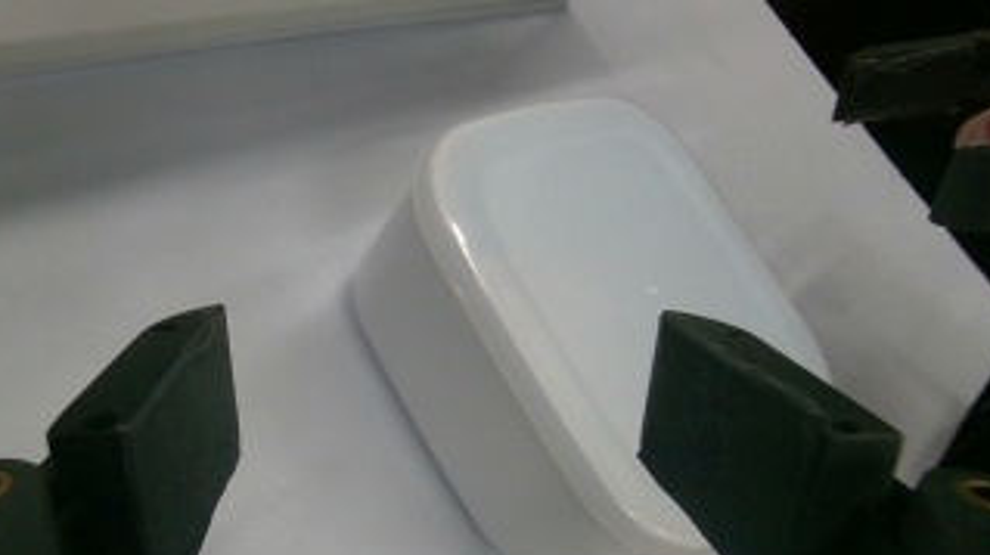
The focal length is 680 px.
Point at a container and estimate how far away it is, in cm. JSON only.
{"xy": [578, 280], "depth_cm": 17.1}
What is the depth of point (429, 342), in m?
0.184
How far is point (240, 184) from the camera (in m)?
0.216
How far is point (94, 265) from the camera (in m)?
0.184
